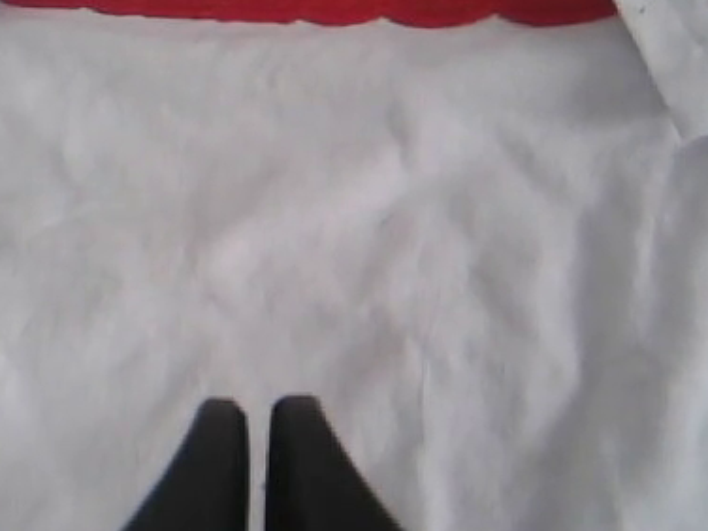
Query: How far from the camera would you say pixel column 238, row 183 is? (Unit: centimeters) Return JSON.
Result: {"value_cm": 26.7}
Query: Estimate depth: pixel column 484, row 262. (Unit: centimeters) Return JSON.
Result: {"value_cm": 24.4}
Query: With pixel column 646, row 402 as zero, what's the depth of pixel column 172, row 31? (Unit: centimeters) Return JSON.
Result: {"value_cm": 6.1}
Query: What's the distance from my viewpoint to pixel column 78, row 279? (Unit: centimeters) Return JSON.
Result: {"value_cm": 27.2}
